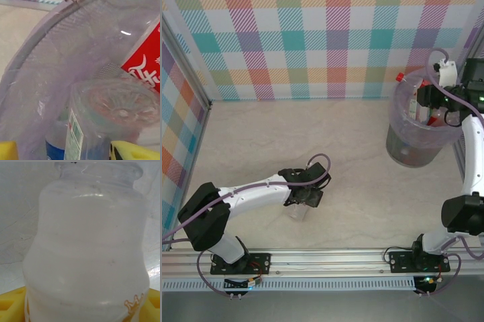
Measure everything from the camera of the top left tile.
1. how much further back is pixel [1, 19] compared to pixel [71, 18]
Tell me briefly.
Looks like 363 millimetres.
2. Looking at this photo, what's the depth of the lilac bag near [49, 27]? Answer in a sentence.
It's about 198 millimetres away.
3. Measure the straight-line distance from the lilac bag near [49, 27] to pixel [1, 19]. Tell me briefly.
Looks like 404 millimetres.
4. Looking at this photo, what's the depth of pixel [105, 96]? Tell me briefly.
Around 165 millimetres.
5. closer to camera: pixel [73, 30] or pixel [117, 134]? Answer in a sentence.
I'd say pixel [117, 134].
